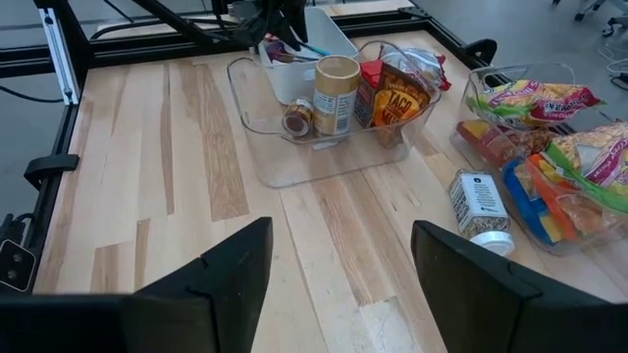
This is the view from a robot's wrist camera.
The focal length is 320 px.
For the tool to point directly at the jar at (335, 93), does it move up or down in the camera picture? up
Please report the up or down distance, in the wrist camera image, between the gripper's pointing line and the taco packet at (398, 98). up: 0.006 m
How far ahead along the tool axis is the small can at (297, 119) from the TCP? about 0.378 m
